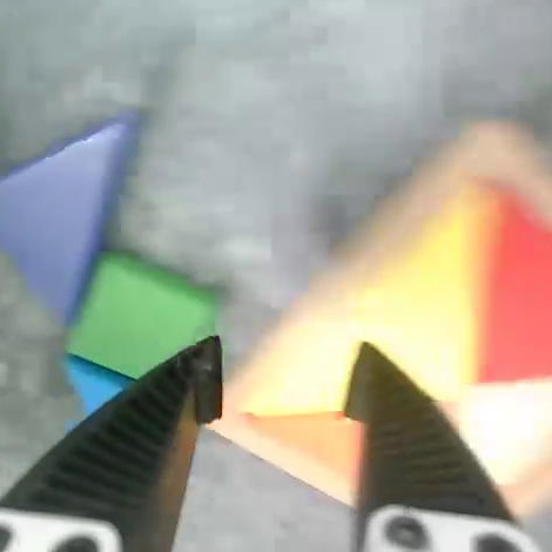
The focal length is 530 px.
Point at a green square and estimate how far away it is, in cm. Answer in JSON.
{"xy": [141, 323], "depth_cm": 17.2}
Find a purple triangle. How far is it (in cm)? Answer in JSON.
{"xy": [66, 204], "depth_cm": 16.3}
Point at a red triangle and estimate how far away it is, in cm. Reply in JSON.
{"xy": [546, 294], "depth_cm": 16.1}
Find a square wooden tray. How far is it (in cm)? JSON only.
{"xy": [487, 153], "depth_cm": 14.9}
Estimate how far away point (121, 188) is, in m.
0.166
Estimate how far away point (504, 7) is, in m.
0.137
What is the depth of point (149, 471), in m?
0.086
